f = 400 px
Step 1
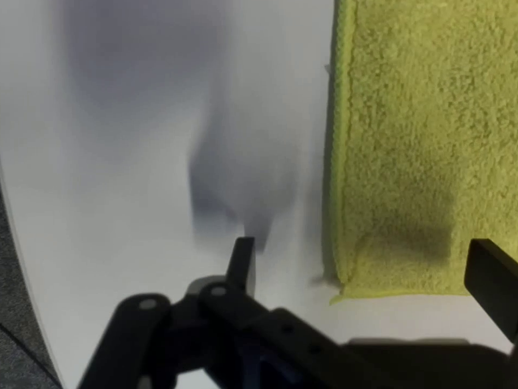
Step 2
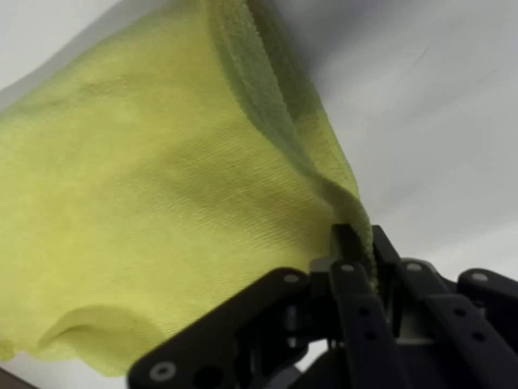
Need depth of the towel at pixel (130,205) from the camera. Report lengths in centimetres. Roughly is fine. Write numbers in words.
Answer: twenty-four centimetres
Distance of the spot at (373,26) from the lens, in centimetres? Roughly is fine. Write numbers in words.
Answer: twenty centimetres
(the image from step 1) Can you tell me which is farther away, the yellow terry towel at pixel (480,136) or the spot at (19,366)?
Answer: the spot at (19,366)
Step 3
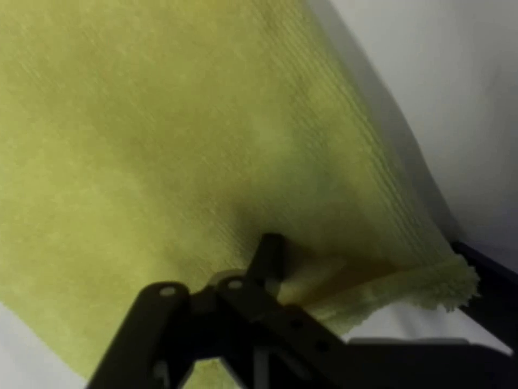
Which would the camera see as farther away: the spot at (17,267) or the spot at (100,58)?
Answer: the spot at (17,267)
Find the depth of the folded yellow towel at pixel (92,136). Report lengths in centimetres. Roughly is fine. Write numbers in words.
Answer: fifteen centimetres
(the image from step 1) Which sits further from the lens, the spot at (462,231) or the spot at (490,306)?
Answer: the spot at (462,231)
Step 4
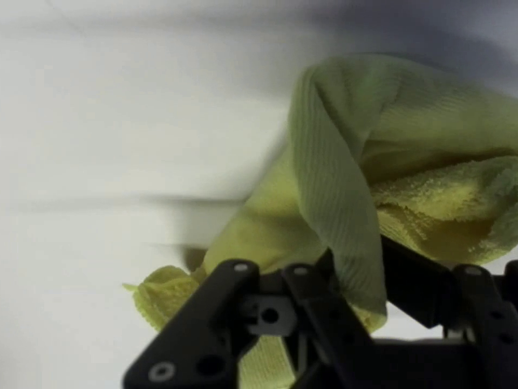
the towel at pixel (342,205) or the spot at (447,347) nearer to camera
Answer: the spot at (447,347)
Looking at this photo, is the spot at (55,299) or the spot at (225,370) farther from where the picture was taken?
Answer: the spot at (55,299)
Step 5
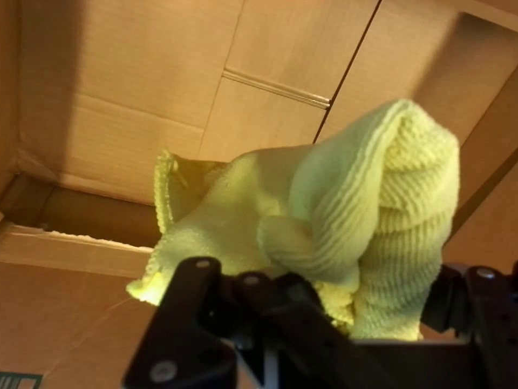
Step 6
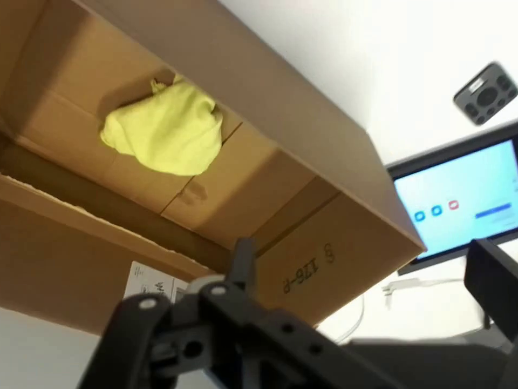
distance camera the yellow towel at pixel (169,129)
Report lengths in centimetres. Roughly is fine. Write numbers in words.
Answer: fifty-seven centimetres
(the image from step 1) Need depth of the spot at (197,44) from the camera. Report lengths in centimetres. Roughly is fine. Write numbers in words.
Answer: fourteen centimetres
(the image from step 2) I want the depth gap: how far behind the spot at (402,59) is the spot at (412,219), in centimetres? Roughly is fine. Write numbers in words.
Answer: six centimetres
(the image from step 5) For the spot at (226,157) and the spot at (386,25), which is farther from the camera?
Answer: the spot at (226,157)
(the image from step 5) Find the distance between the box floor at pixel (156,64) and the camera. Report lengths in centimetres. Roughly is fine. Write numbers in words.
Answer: thirty-nine centimetres
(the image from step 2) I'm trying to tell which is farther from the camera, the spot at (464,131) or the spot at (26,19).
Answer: the spot at (464,131)
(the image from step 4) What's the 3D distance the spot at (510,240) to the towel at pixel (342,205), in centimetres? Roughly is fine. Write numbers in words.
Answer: eight centimetres
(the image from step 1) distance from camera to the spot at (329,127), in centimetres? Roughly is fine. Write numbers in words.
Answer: fifteen centimetres
